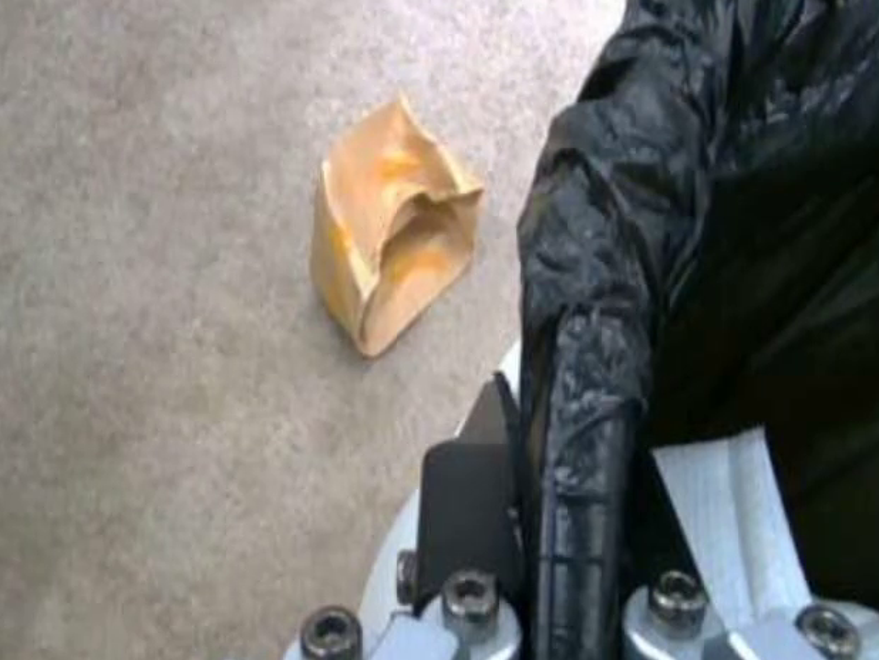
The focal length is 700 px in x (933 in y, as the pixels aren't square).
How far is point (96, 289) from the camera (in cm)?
53.1
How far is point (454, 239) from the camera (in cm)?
63.0
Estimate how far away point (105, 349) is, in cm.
51.2
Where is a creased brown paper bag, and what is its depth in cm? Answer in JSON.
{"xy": [396, 209], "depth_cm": 58.4}
